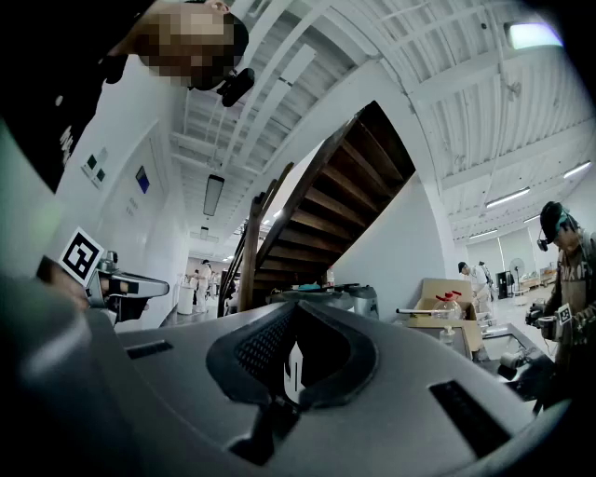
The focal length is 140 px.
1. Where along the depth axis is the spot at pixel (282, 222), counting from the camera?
It's 55.2in away.
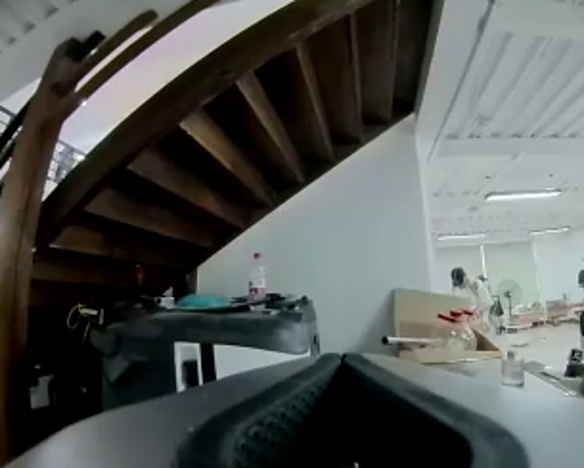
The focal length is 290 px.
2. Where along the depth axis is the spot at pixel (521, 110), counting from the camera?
It's 75.8in away.
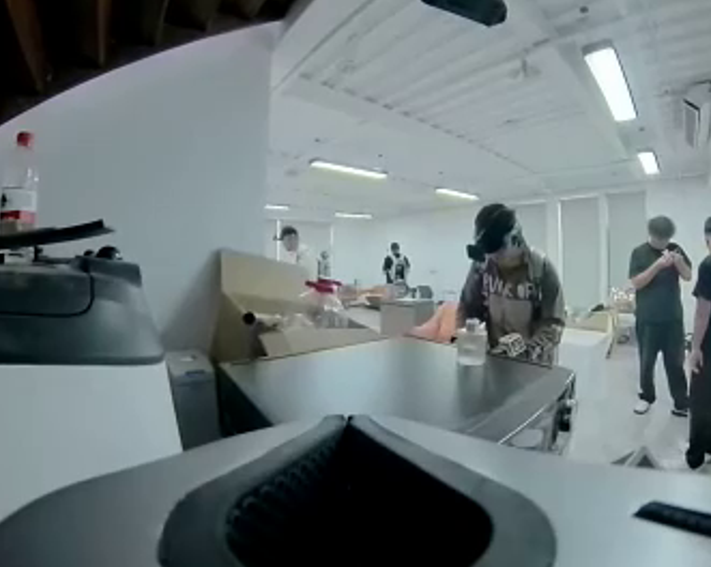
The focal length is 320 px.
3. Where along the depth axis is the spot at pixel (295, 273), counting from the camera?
It's 71.4in away.
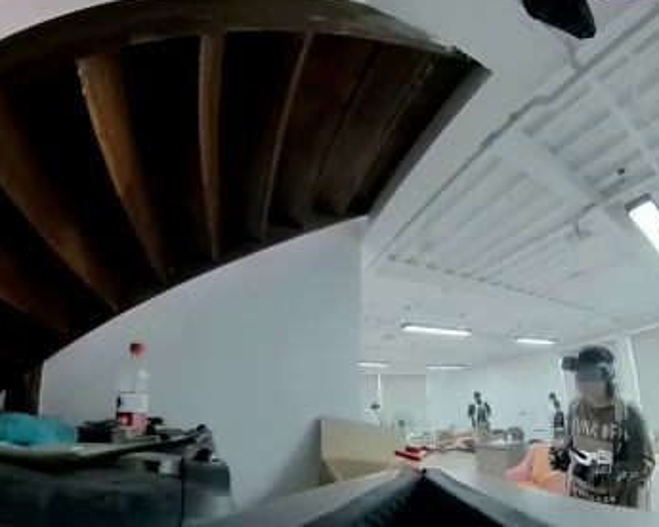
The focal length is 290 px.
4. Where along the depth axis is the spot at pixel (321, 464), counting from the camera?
It's 48.5in away.
